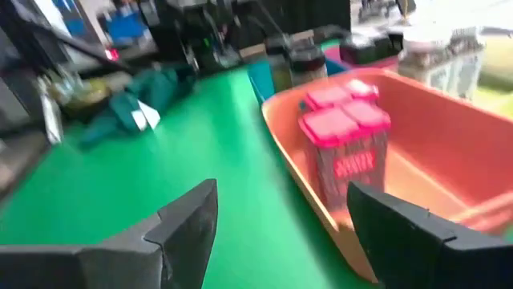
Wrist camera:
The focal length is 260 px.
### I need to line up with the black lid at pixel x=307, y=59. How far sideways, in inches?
1.7 in right

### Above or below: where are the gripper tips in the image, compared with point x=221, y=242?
above

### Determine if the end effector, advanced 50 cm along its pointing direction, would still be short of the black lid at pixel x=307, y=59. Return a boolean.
false

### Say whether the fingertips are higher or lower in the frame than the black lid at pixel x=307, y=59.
lower

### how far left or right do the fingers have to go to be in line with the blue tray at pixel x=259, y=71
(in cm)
1.4 cm left

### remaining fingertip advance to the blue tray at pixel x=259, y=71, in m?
0.385 m

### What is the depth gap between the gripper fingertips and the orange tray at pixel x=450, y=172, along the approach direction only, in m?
0.114 m

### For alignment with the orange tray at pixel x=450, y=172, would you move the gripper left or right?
right

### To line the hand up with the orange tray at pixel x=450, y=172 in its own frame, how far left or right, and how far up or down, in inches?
6.3 in right and 1.9 in down

